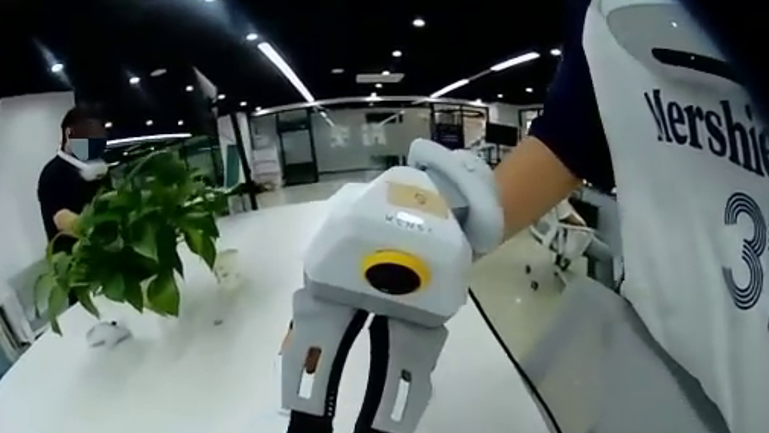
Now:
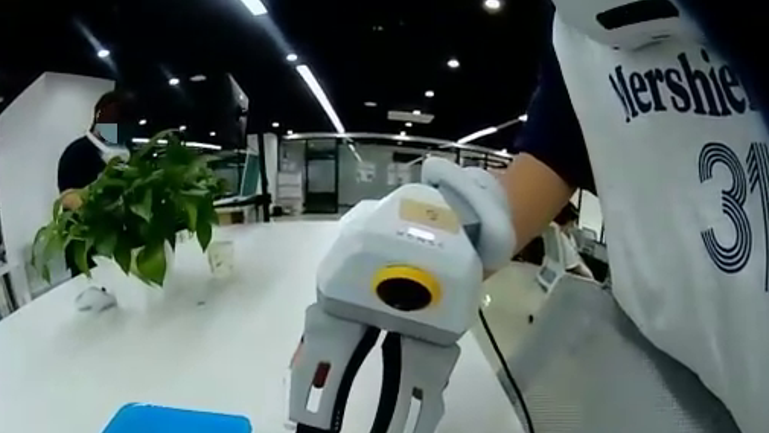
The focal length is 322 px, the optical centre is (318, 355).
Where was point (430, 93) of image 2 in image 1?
[397, 53]
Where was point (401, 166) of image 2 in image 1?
[375, 126]
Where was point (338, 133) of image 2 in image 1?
[308, 102]
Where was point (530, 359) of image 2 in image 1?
[545, 351]
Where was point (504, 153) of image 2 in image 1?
[479, 102]
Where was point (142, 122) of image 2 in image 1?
[108, 125]
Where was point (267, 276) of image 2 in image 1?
[275, 279]
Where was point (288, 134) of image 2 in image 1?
[257, 111]
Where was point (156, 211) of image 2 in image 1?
[160, 246]
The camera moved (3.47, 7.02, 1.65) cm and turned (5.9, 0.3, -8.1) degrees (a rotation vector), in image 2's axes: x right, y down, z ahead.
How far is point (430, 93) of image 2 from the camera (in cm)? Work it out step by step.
Match in image 1: (397, 53)
Lens distortion: too large to triangulate
Depth ≈ 340.7 cm
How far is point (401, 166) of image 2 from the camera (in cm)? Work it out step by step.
Match in image 1: (375, 126)
Lens distortion: too large to triangulate
Depth ≈ 543.9 cm
